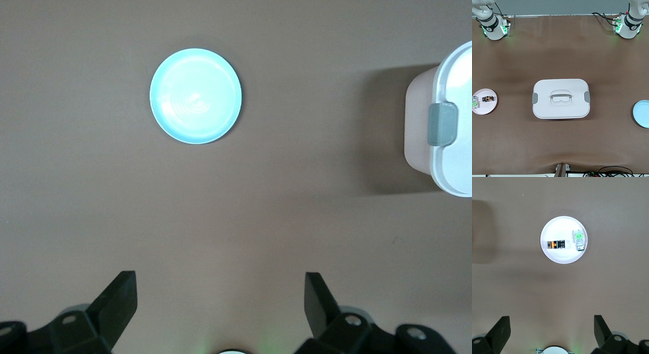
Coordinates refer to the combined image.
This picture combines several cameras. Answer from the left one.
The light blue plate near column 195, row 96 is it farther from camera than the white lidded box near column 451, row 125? yes
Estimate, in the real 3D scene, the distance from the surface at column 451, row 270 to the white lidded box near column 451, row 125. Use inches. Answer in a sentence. The segment joining the surface at column 451, row 270 and the white lidded box near column 451, row 125 has a length of 15 in.
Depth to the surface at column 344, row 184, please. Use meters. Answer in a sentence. The surface at column 344, row 184 appears at a camera distance of 0.61 m.
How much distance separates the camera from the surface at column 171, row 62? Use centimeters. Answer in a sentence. The estimated depth of the surface at column 171, row 62 from the camera is 57 cm.
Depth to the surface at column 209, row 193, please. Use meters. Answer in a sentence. The estimated depth of the surface at column 209, row 193 from the camera is 0.63 m.
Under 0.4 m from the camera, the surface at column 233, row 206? no
